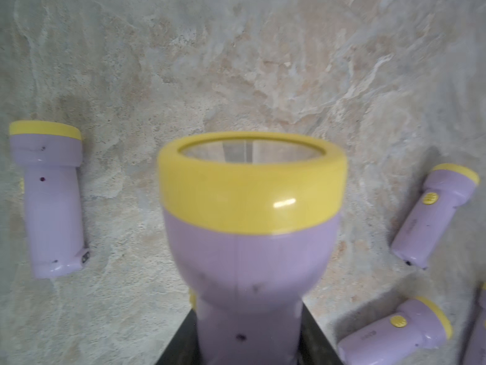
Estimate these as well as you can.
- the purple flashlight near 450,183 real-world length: 123 millimetres
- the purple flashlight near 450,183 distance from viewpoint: 245 millimetres
